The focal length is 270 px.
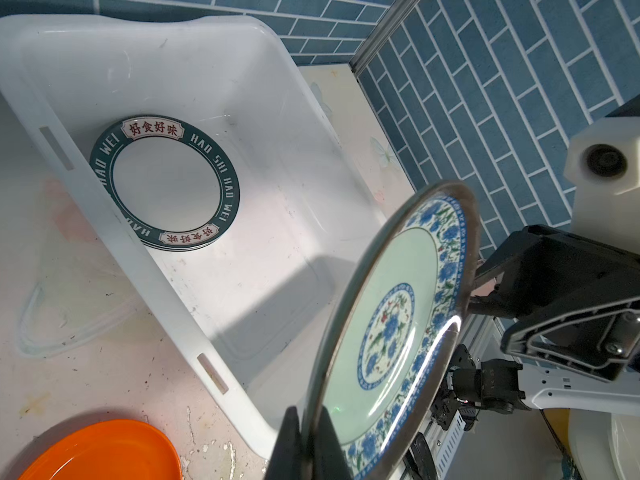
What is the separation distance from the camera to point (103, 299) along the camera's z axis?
0.30 meters

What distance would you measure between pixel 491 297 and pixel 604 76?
62.1cm

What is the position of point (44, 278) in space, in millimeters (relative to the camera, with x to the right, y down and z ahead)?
(-304, 39, 275)

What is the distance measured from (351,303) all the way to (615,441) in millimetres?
944

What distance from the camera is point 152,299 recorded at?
0.21 meters

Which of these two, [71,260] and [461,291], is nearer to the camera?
[461,291]

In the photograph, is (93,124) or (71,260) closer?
(71,260)

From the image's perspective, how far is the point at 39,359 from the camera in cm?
25.2

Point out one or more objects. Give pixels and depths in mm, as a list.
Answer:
- plastic bin [180,62]: 337 mm
- teal patterned plate [388,332]: 138 mm

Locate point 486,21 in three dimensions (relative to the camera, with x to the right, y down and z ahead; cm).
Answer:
(34.7, -42.7, 62.9)

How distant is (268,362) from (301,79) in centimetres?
38.5

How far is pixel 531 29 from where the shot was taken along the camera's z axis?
590 millimetres

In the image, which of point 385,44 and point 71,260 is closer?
point 71,260

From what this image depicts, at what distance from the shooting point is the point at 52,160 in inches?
7.85

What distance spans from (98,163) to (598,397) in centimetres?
71.9

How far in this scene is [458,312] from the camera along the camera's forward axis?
0.585 ft

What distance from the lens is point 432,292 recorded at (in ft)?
0.54

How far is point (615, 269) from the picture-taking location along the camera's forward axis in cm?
16.2
